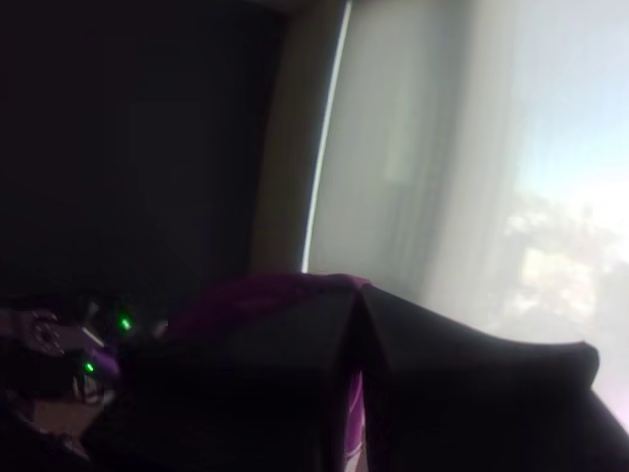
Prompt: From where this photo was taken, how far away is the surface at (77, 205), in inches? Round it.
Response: 48

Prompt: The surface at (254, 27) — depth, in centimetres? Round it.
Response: 134

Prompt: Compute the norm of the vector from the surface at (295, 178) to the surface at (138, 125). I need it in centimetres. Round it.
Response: 71

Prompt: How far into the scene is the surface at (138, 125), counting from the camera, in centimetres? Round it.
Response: 125

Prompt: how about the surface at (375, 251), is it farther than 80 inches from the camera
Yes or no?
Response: No.

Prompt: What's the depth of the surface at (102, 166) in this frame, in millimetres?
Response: 1227

